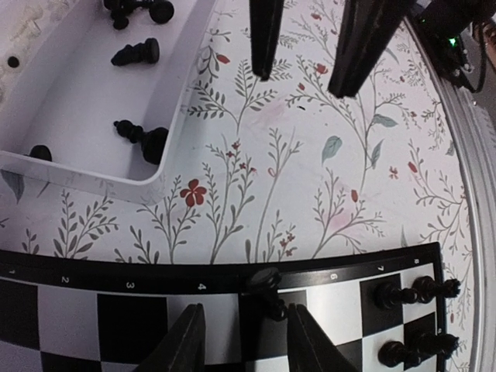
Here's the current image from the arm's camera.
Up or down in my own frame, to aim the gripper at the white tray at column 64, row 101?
up
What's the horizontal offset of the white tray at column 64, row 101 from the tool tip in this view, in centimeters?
left 11.6
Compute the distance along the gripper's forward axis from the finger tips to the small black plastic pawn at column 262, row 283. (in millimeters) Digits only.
16
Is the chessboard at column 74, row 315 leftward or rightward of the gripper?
left
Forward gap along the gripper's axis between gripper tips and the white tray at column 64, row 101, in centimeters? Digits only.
8.2
